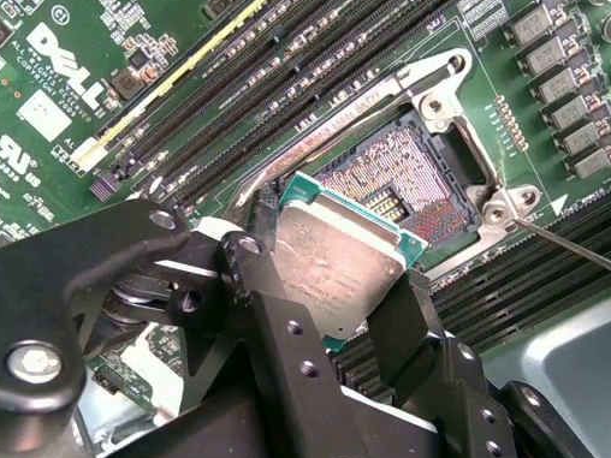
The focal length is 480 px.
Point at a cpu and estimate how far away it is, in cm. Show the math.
Location: (340, 257)
Edge pixels: (278, 211), (380, 298)
Apparent size = sqrt((380 - 278)^2 + (298 - 211)^2) = 134 px
Actual size: about 4.2 cm
Distance from the camera = focal length * actual size / apparent size = 480 * 4.2 / 134 = 15.0 cm
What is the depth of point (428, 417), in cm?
10.2
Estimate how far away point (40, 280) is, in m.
0.073
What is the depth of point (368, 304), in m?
0.150
